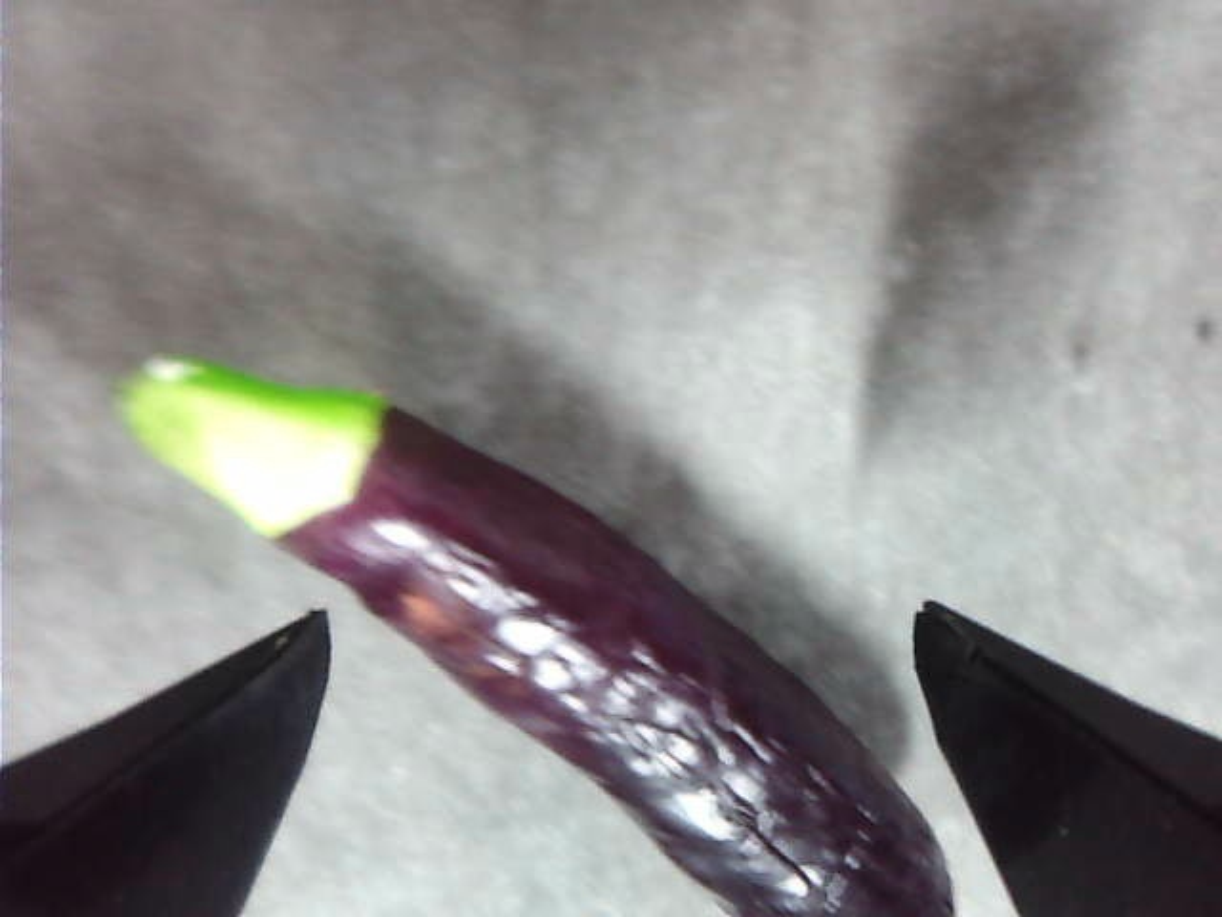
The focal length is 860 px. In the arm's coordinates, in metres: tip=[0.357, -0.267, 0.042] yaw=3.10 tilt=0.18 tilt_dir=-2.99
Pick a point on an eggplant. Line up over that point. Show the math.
Eggplant: at (611, 690)
Going straight down, the gripper lands at: (623, 629)
Gap right in the image ≈ -0.003 m
Gap up in the image ≈ -0.010 m
Image right, in the arm's axes = (cos(yaw), sin(yaw)) = (cos(3.10), sin(3.10)) = (-0.999, 0.042)
Image up, in the arm's axes = (-sin(yaw), cos(yaw)) = (-0.042, -0.999)
Move = gap right × image right + gap up × image up = -0.003 × (-0.999, 0.042) + (-0.010) × (-0.042, -0.999) = (0.003, 0.010) m
Target = tip + move = (0.357, -0.267) + (0.003, 0.010) = (0.360, -0.257) m
Distance to move = √(0.003² + 0.010²) = 0.010 m
Lined up to begin with (within 0.02 m)? 0.010 < 0.02, so yes
